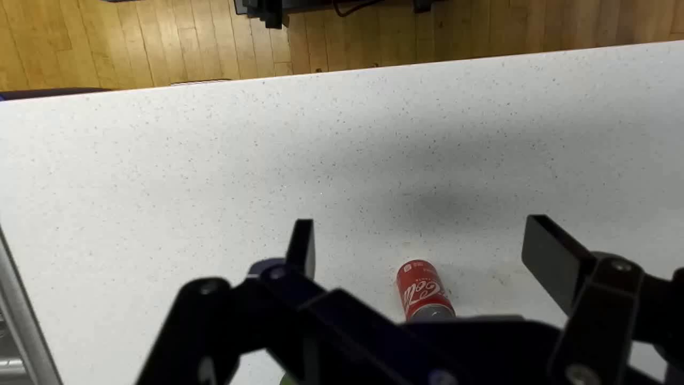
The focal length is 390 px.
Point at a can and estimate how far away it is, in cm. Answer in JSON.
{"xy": [426, 303], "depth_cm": 44.7}
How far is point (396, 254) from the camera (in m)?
0.53
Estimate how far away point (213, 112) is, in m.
0.47
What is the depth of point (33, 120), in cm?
47.2
